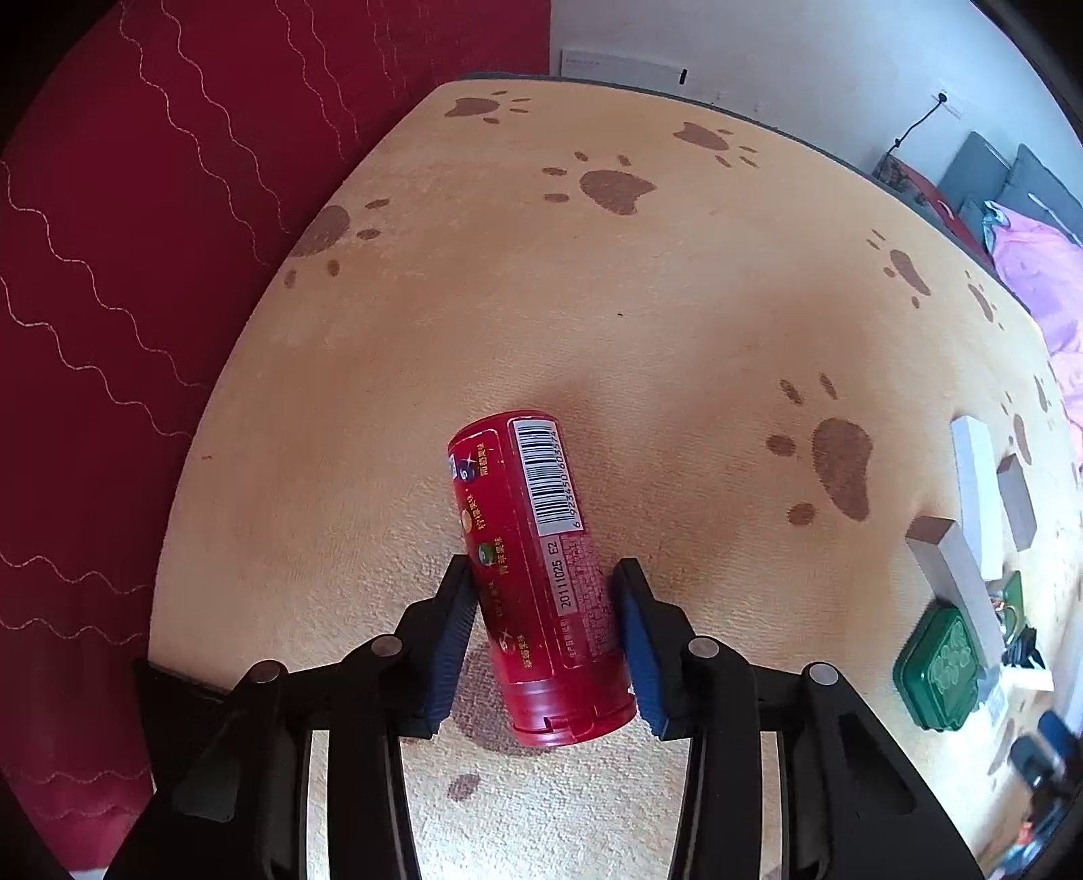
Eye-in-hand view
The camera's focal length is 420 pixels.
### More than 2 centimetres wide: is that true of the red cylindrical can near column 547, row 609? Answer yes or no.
Yes

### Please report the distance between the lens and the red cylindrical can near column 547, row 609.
9.8 centimetres

